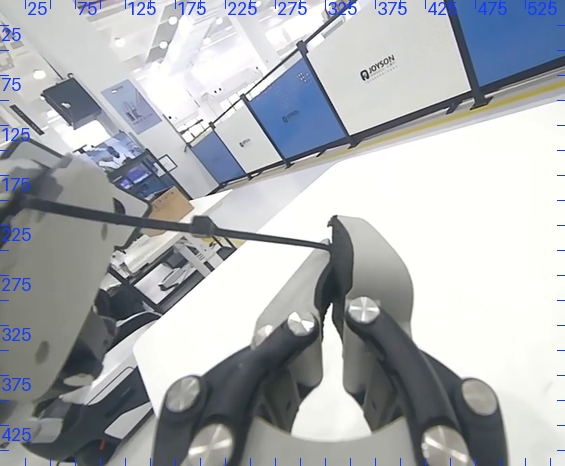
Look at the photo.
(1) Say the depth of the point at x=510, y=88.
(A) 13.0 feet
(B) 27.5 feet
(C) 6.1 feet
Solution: (C)
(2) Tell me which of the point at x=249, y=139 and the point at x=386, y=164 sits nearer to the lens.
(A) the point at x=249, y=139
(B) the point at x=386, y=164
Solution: (B)
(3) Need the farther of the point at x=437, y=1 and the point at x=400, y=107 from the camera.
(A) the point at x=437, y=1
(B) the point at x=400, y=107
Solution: (B)
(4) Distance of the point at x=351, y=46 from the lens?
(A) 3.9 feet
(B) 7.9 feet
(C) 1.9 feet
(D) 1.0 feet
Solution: (B)
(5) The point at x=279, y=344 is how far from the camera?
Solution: 0.3 feet
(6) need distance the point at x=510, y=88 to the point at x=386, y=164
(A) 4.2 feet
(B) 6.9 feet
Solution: (B)
